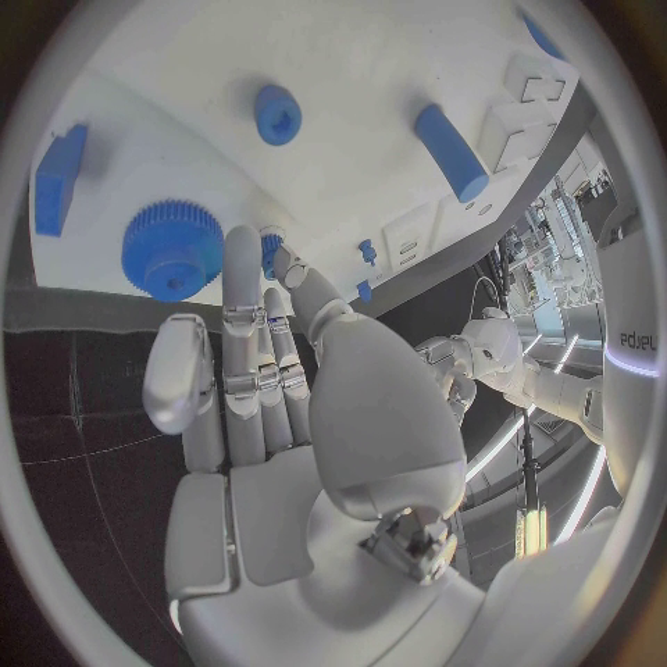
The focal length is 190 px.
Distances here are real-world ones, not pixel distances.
Could you work out the distance between point x=182, y=292 and point x=173, y=267? Tell me briefly.
=> Best guess: 2.1 cm.
what depth is point x=293, y=228 at
Answer in a sentence.
=> That's 12.4 cm.
Can you measure point x=293, y=228 to point x=439, y=202? Answer in a sentence.
=> That's roughly 14.6 cm.
Work out how far point x=428, y=174 is from the camera's viewpoint. Answer in a sentence.
=> It's about 11.0 cm away.
how far is point x=452, y=243 from point x=428, y=174 in real life
Answer in a sentence.
=> My estimate is 21.5 cm.
